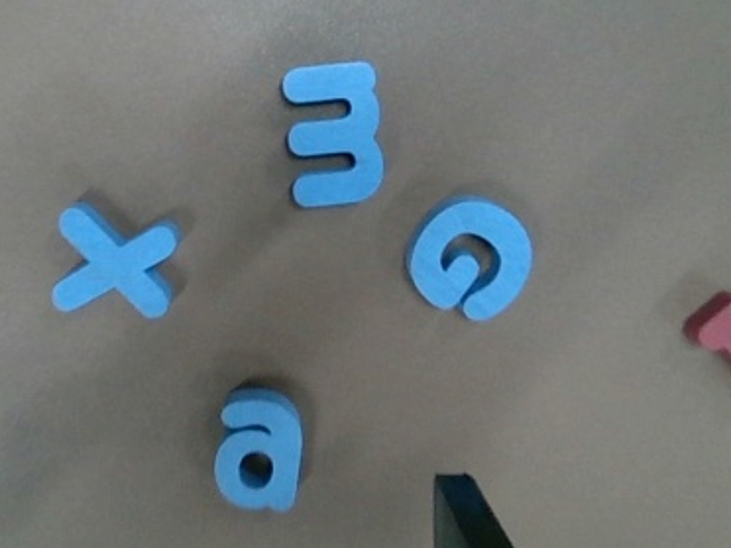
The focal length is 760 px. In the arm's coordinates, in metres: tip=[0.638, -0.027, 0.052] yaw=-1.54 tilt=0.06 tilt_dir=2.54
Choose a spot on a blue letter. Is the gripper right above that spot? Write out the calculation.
Blue letter: pixel (264, 423)
Where the gripper would land: (227, 397)
Gap right in the image ≈ 0.010 m
Gap up in the image ≈ -0.006 m
Image right, in the arm's axes = (cos(yaw), sin(yaw)) = (cos(-1.54), sin(-1.54)) = (0.031, -1.000)
Image up, in the arm's axes = (-sin(yaw), cos(yaw)) = (1.000, 0.031)
Move = gap right · image right + gap up · image up = 0.010 · (0.031, -1.000) + (-0.006) · (1.000, 0.031) = (-0.006, -0.010) m
New position = tip + move = (0.638, -0.027) + (-0.006, -0.010) = (0.632, -0.037) m
Distance to move = √((-0.006)² + (-0.010)²) = 0.012 m
Lined up (within 0.02 m)? 0.012 < 0.02, so yes
